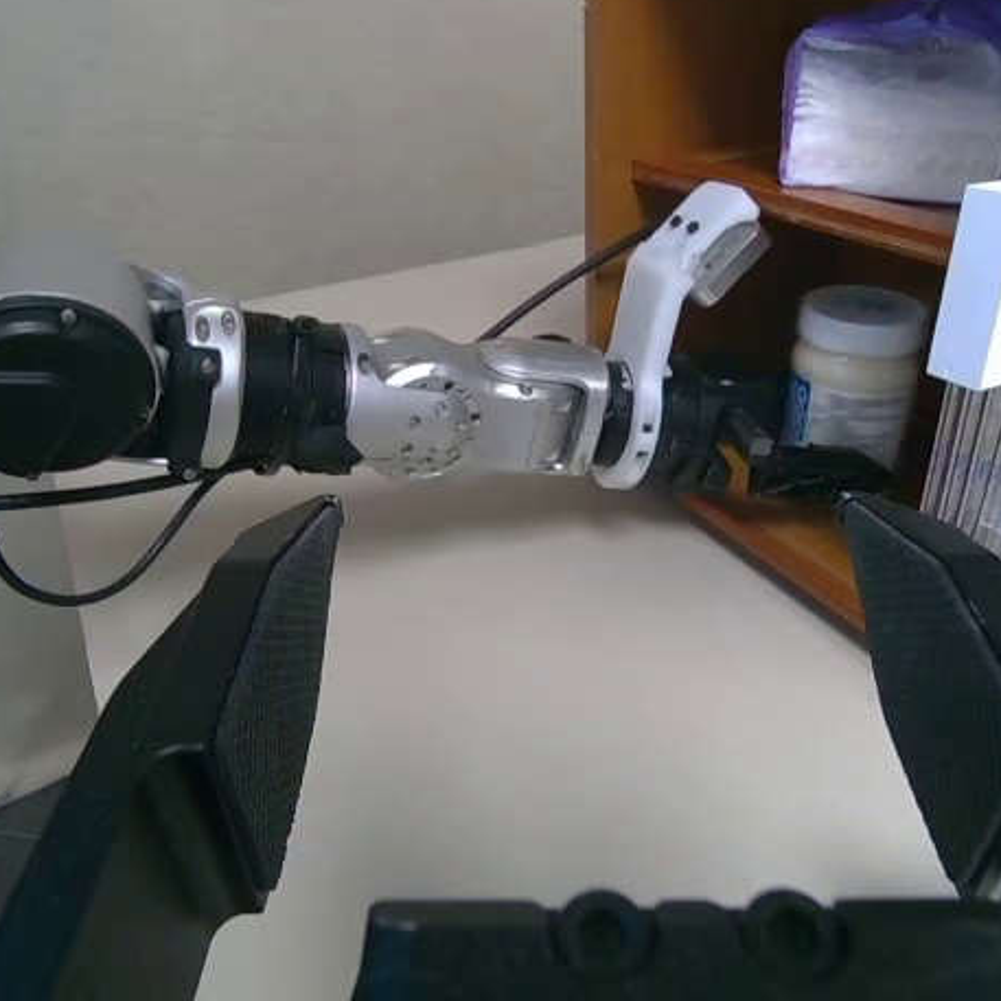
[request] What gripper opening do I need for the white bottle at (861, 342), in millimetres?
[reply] 48 millimetres
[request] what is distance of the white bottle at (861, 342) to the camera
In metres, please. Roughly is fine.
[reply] 0.33 metres
